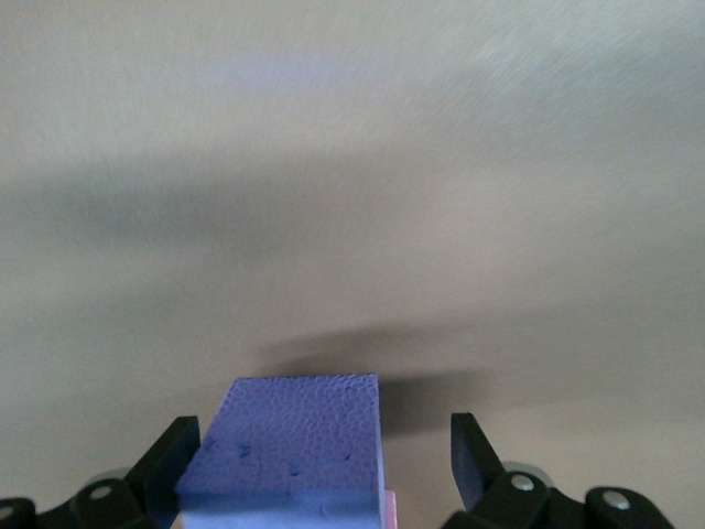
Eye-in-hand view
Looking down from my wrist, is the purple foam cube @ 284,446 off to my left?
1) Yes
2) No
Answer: 1
